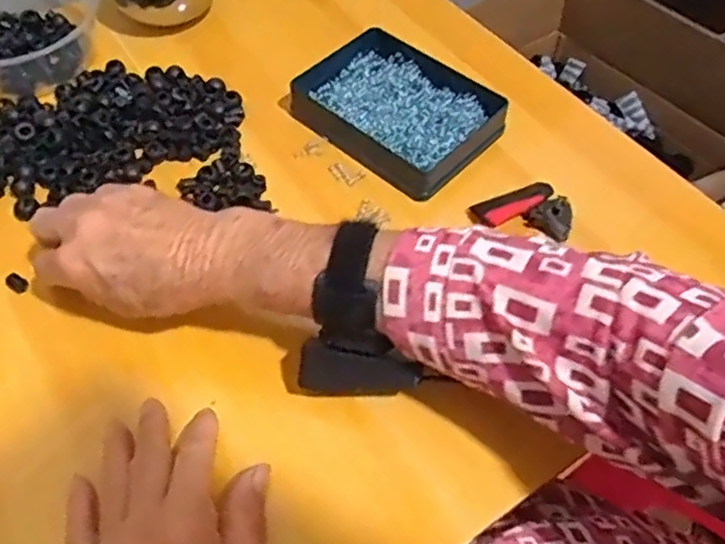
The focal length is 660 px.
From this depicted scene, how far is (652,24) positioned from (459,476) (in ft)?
3.040

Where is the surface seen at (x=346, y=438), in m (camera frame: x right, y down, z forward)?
(-0.010, 0.096, 0.395)

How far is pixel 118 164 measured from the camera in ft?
1.633

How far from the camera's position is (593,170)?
1.663ft

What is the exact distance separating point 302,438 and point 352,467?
0.034 m

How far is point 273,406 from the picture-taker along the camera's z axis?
0.404 m

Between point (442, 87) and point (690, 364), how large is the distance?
1.114 ft

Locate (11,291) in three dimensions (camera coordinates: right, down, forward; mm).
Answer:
(-240, 13, 441)

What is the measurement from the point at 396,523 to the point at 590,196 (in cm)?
27.7

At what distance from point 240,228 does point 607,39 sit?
3.202 ft

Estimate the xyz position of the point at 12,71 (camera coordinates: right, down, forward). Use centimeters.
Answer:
(-30.9, -17.6, 55.2)

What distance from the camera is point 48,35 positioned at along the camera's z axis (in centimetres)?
57.7

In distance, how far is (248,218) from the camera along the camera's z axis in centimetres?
37.4

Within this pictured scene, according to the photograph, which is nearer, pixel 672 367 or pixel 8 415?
pixel 672 367

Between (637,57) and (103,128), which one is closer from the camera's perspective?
(103,128)

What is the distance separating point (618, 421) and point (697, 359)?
5.8 centimetres

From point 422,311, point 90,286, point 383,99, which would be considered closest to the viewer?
point 422,311

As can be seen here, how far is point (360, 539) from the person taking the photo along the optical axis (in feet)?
1.198

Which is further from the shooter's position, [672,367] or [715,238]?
[715,238]

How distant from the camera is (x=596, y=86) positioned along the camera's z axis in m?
1.217

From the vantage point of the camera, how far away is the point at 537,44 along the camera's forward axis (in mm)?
1233

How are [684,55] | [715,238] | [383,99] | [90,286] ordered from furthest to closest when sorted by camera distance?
[684,55], [383,99], [715,238], [90,286]

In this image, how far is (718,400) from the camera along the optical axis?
25.7cm
